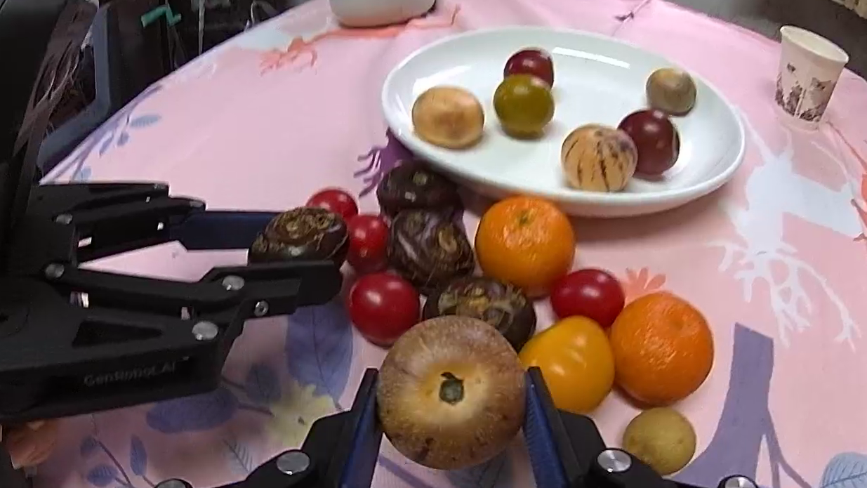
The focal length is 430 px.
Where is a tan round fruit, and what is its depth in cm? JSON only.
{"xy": [451, 378], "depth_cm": 10.5}
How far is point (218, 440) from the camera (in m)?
0.158
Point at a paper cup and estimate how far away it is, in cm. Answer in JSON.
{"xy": [795, 86], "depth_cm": 27.5}
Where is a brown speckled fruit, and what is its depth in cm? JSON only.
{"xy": [599, 156], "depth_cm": 20.7}
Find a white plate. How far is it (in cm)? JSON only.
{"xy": [599, 74], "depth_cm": 33.3}
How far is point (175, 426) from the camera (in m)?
0.160
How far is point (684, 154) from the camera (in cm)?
26.1
